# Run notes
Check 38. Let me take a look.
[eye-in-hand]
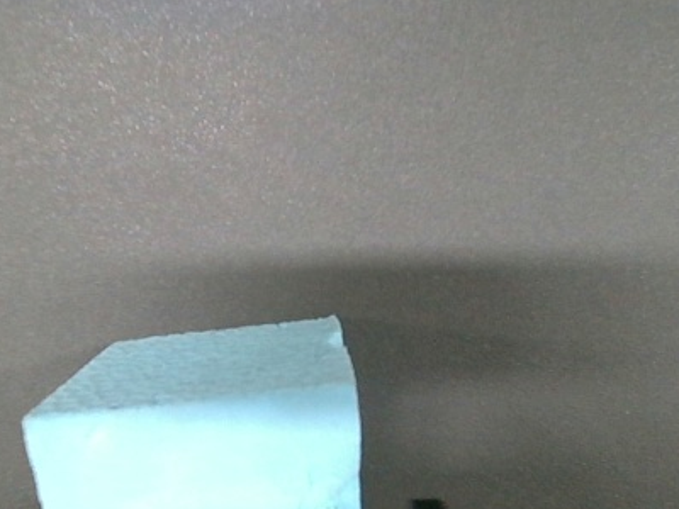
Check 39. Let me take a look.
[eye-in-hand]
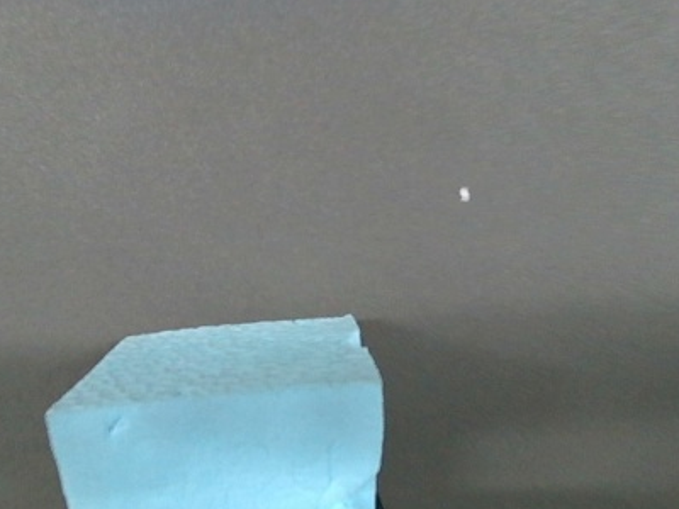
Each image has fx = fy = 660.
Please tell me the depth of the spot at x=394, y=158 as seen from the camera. 17.5 cm.
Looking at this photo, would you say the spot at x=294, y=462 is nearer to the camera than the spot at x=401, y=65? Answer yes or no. Yes.
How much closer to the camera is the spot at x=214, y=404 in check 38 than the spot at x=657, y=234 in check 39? 7.9 cm.
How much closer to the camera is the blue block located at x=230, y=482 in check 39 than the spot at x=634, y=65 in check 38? 5.1 cm.
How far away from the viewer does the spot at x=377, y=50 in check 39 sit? 17.1 cm.
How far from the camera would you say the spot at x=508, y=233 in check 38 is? 16.4 cm.
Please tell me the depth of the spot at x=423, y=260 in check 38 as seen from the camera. 16.4 cm.
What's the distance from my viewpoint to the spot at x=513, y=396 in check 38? 16.8 cm.
